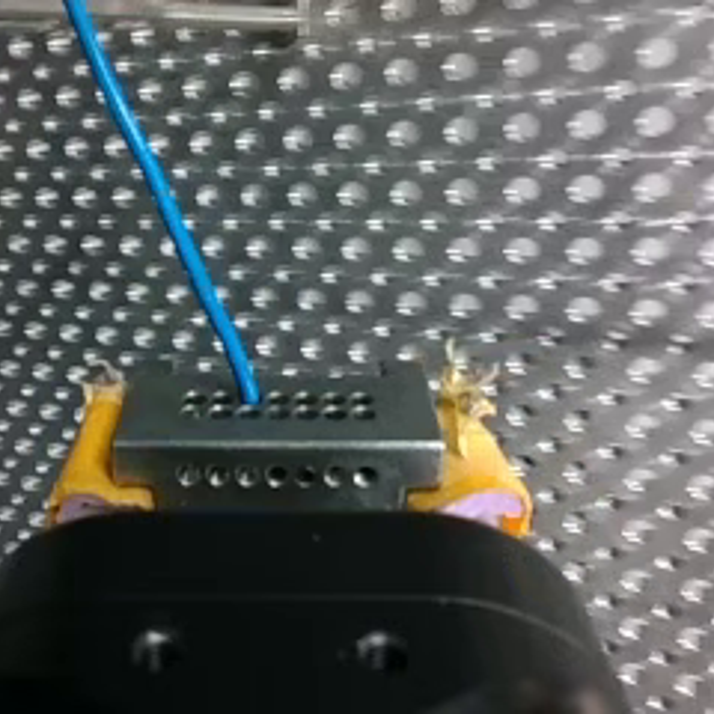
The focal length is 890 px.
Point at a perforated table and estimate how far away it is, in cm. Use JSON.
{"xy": [688, 224], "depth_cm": 28.1}
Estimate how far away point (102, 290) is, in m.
0.39
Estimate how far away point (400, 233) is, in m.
0.32
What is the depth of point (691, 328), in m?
0.29
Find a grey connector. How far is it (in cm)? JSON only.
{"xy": [272, 426], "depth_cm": 11.9}
